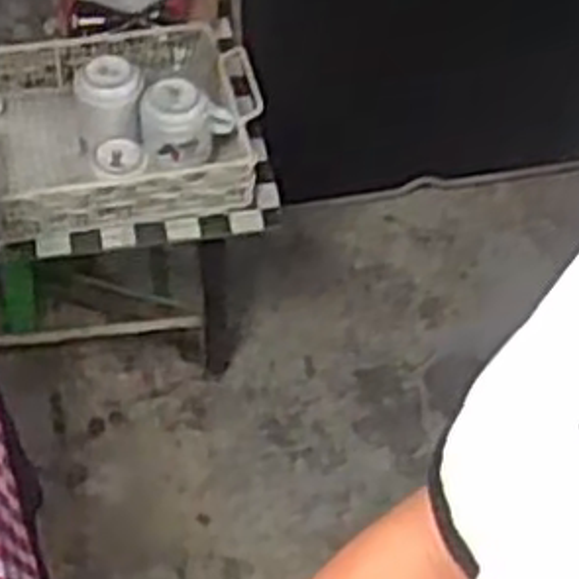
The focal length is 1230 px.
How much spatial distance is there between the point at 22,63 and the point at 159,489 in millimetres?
634

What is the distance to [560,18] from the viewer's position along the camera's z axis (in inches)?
74.76

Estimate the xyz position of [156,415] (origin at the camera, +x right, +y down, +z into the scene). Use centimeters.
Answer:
(-20.0, 18.8, 182.6)

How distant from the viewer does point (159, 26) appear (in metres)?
1.591

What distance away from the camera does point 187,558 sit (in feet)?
5.418

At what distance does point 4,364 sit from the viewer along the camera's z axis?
1.788 meters

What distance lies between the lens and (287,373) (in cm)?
186.9

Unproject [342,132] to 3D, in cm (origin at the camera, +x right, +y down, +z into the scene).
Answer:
(8.2, -24.6, 194.7)

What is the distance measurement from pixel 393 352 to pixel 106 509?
0.506 meters

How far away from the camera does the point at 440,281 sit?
6.549ft

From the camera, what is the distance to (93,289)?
1.815m

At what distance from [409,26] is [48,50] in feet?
1.834

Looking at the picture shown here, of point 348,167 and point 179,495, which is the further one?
point 348,167

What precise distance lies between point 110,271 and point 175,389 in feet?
0.667

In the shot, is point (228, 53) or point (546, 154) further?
point (546, 154)

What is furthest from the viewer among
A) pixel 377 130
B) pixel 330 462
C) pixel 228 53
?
pixel 377 130

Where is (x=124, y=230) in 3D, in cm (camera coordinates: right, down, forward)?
(-19.6, -7.0, 145.4)

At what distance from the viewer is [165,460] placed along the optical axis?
1797 millimetres

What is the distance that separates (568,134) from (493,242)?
22.4cm

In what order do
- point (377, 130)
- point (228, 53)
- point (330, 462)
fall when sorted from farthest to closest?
point (377, 130)
point (330, 462)
point (228, 53)

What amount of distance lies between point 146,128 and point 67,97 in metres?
0.175

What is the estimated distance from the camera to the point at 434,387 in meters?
1.865

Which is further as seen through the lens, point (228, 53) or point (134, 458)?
point (134, 458)
